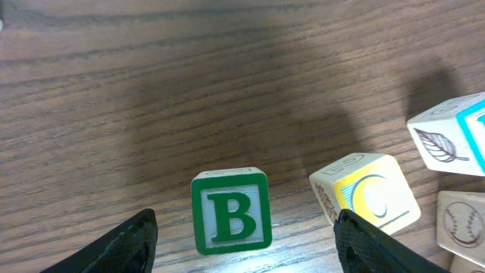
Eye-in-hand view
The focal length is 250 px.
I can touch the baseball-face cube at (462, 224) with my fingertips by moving 0.106 m to the right, 0.017 m down and 0.016 m forward.
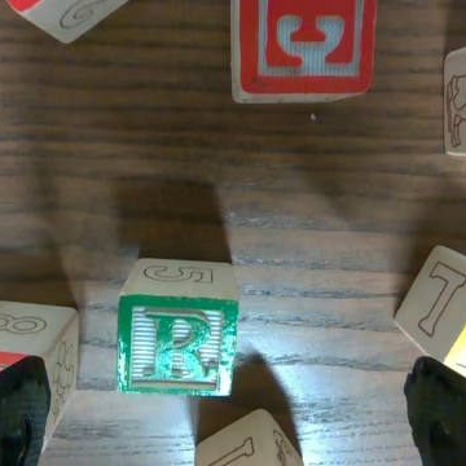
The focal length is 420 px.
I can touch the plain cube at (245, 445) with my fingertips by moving 0.007 m to the right, 0.046 m down and 0.018 m forward.
